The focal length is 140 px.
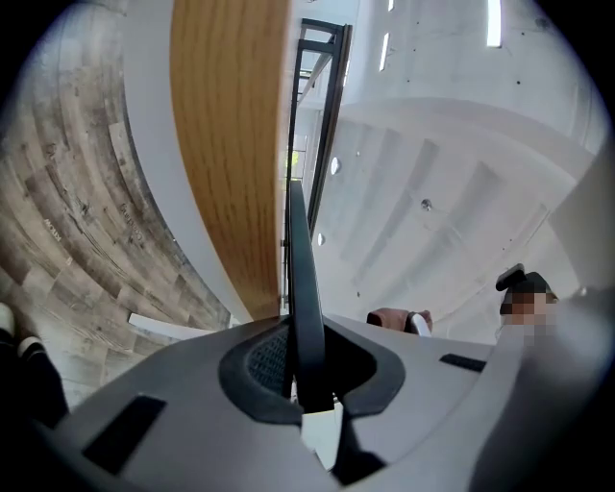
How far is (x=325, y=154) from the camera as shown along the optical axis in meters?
0.825

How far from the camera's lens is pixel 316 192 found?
3.334 ft
